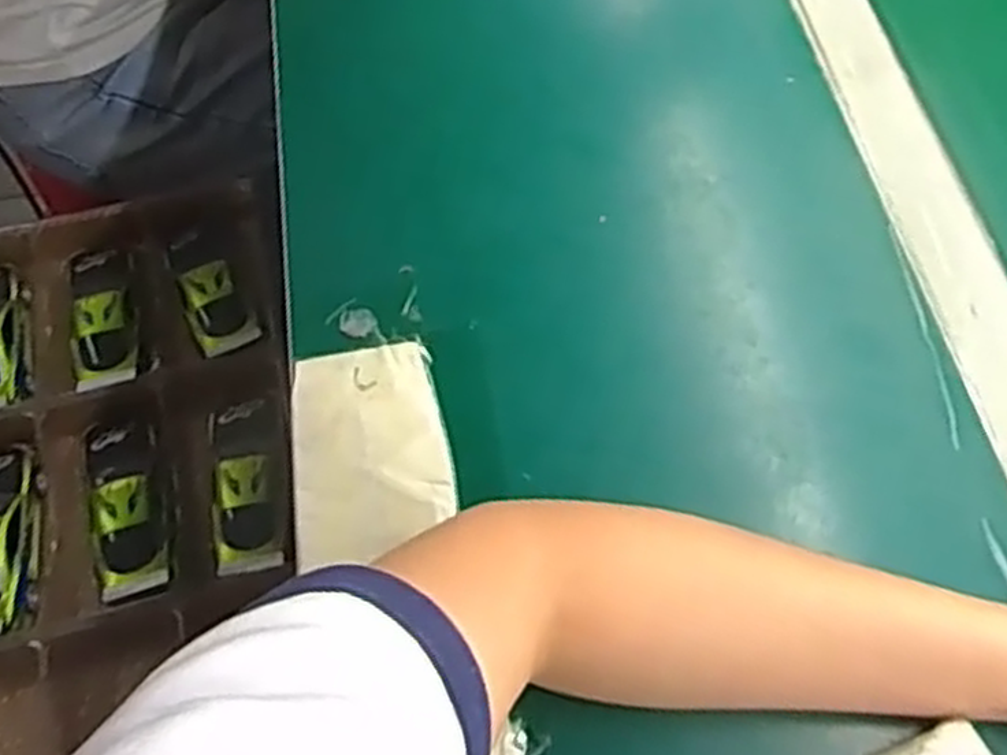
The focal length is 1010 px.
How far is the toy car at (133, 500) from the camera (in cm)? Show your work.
Edge pixels: (117, 422), (138, 598)
Real size ≈ 11.6 cm
Apparent size = √((138 - 117)² + (598 - 422)²) = 177 px
Distance from the camera = focal length · real size / apparent size = 1010 · 11.6 / 177 = 66.2 cm
